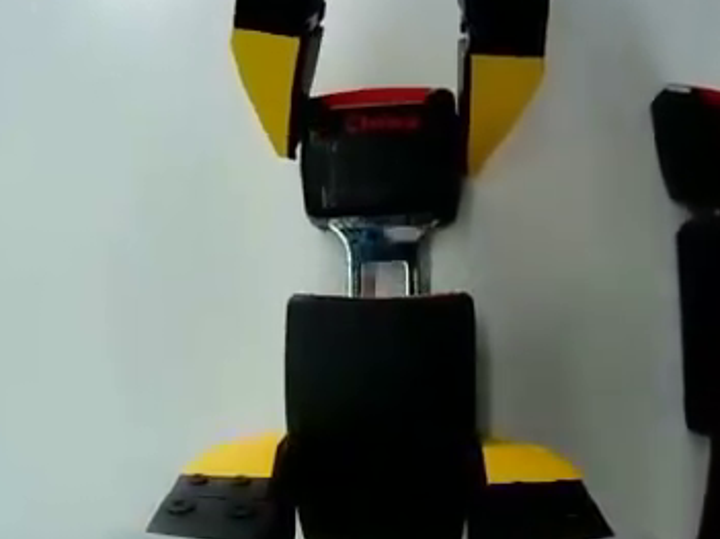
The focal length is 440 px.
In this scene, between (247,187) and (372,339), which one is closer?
(372,339)

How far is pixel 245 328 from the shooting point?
14.6cm

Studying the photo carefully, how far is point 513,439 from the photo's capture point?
4.99 inches

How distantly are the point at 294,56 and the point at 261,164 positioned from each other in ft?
0.184

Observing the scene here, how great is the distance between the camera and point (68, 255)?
16.3 cm

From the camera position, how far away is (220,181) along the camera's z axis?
16.0 centimetres

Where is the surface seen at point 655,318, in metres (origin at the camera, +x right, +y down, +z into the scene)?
(0.104, 0.020, 0.128)

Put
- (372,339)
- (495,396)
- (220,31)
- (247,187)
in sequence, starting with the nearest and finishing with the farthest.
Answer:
(372,339) < (495,396) < (247,187) < (220,31)

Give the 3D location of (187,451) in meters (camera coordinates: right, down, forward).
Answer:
(-0.062, 0.067, 0.138)

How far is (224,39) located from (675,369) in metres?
0.235

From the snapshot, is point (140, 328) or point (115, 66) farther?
point (115, 66)

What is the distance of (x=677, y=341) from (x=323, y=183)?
13.6 centimetres

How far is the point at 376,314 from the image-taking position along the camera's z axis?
10.9cm

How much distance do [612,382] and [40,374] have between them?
22.9 cm

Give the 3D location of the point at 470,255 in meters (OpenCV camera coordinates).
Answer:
(0.037, -0.004, 0.142)

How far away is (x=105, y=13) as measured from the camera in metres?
0.200

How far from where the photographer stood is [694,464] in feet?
0.372

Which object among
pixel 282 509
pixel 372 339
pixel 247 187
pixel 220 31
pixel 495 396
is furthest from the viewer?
pixel 220 31

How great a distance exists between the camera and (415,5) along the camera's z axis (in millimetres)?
169

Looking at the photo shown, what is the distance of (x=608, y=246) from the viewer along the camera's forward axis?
5.34 inches

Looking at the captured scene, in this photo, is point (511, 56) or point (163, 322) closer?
point (511, 56)

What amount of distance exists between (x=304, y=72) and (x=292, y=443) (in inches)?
4.08
